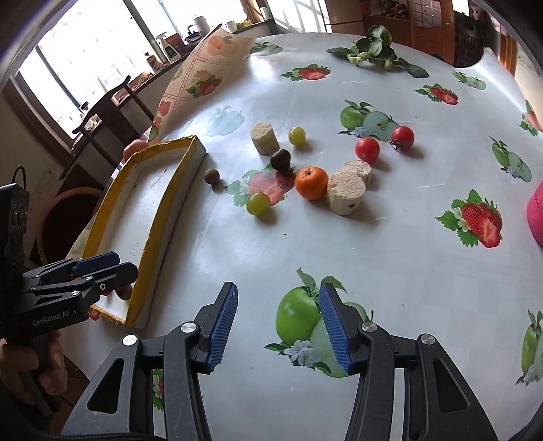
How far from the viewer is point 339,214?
199 millimetres

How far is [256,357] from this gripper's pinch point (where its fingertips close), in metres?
0.07

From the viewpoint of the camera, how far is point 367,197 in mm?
199

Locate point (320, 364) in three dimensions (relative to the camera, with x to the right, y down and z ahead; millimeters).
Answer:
(33, 100, 134)

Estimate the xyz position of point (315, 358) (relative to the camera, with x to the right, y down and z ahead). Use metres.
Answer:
(0.029, 0.096, 0.138)

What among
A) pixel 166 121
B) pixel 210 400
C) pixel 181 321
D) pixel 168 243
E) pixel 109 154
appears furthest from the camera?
pixel 109 154

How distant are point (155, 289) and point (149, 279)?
19 mm

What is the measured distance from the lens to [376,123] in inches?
9.37

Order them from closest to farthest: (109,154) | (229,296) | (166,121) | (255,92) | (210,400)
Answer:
(229,296), (210,400), (255,92), (166,121), (109,154)

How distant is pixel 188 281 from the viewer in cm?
21.2

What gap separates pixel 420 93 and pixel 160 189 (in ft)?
1.59

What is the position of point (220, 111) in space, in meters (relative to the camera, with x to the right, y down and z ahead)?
(-0.112, -0.240, 0.351)

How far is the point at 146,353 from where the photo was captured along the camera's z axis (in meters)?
0.06

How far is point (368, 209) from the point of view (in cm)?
19.2

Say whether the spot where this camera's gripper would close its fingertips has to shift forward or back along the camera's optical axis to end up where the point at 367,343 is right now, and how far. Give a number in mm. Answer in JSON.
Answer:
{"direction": "back", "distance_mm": 61}

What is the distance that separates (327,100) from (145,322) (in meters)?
0.40

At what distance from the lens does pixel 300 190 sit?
0.677ft

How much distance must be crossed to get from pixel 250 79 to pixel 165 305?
0.44 meters

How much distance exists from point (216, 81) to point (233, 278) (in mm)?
467

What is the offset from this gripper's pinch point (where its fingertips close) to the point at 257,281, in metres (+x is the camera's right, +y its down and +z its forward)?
(-0.019, 0.008, 0.060)

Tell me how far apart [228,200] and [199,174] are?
8.8 centimetres

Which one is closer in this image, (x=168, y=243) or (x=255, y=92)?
(x=168, y=243)

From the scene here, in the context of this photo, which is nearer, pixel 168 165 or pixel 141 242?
pixel 141 242

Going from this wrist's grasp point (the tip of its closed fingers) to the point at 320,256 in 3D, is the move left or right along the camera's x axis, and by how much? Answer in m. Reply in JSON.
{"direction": "right", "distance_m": 0.037}

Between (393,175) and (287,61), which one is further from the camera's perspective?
(287,61)

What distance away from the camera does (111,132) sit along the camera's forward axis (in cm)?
82.1

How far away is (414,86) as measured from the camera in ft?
0.80
